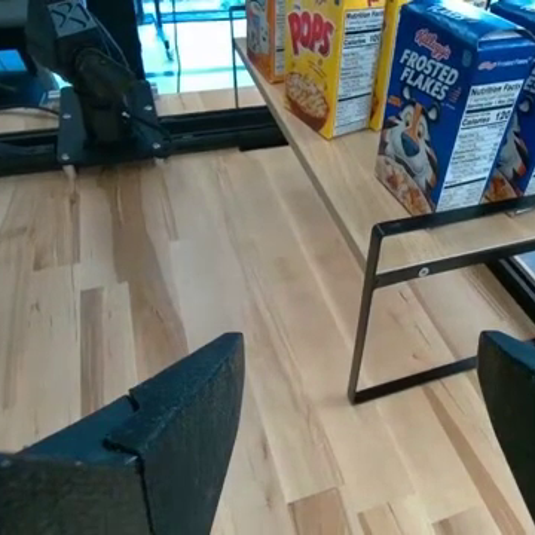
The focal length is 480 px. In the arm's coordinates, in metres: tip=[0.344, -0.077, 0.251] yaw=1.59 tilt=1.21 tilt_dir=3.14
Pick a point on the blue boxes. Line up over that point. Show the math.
Blue boxes: pixel (431, 103)
Where the gripper would land: below the image
Gap right in the image ~ 0.055 m
Gap up in the image ~ 0.208 m
Image right, in the arm's axes = (cos(yaw), sin(yaw)) = (cos(1.59), sin(1.59)) = (-0.019, 1.000)
Image up, in the arm's axes = (-sin(yaw), cos(yaw)) = (-1.000, -0.019)
Move = gap right * image right + gap up * image up = 0.055 * (-0.019, 1.000) + 0.208 * (-1.000, -0.019) = (-0.209, 0.051) m
New position = tip + move = (0.344, -0.077) + (-0.209, 0.051) = (0.135, -0.026) m
Length of the move = sqrt((-0.209)**2 + 0.051**2) = 0.215 m
Lined up before the move (within 0.02 m)? 0.215 >= 0.02, so no
